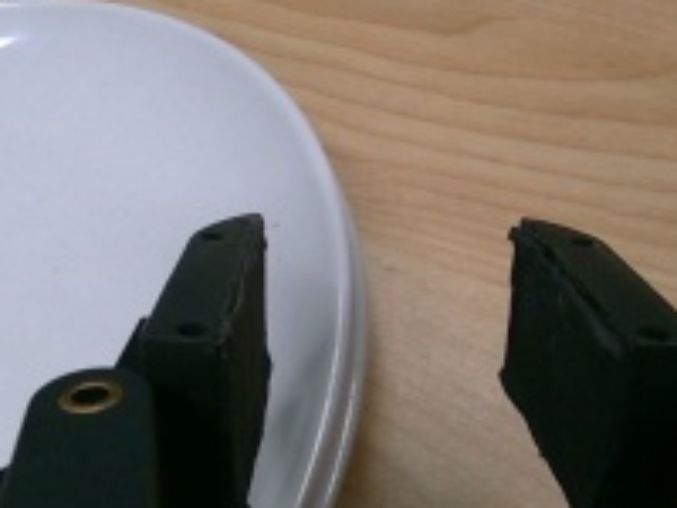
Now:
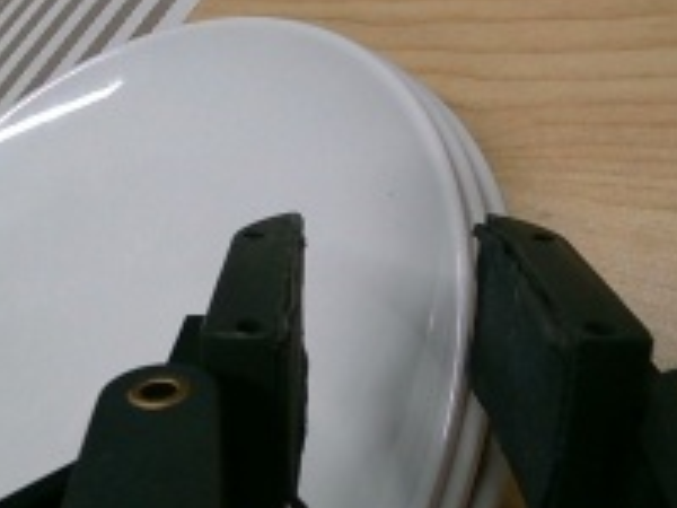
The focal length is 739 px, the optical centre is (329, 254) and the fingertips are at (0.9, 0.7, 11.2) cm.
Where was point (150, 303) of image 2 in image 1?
out of view
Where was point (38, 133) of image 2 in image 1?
out of view
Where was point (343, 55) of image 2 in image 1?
[239, 70]
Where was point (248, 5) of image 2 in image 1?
out of view
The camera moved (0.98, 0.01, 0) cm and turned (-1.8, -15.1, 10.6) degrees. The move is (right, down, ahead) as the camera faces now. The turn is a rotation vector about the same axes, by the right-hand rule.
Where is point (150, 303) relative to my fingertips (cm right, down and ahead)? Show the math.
Match in image 1: out of view, so can't triangulate
Estimated depth: about 19.2 cm
Right of the camera = (x - centre x) * depth / focal length = (150 - 329) * 19.2 / 739 = -4.7 cm
Down from the camera = (y - centre y) * depth / focal length = (303 - 254) * 19.2 / 739 = 1.3 cm
From the fingertips = (right, down, depth) - fingertips = (-4.7, 1.3, 19.2) - (0.9, 0.7, 11.2) = (-5.6, 0.6, 8.0) cm
Between the fingers? no
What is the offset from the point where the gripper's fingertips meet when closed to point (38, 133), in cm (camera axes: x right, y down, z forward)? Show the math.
Match in image 1: out of view, so can't triangulate
Estimated depth: about 23.2 cm
Right of the camera = (x - centre x) * depth / focal length = (38 - 329) * 23.2 / 739 = -9.1 cm
Down from the camera = (y - centre y) * depth / focal length = (133 - 254) * 23.2 / 739 = -3.8 cm
From the fingertips = (right, down, depth) - fingertips = (-9.1, -3.8, 23.2) - (0.9, 0.7, 11.2) = (-10.0, -4.5, 12.0) cm
Between the fingers? no
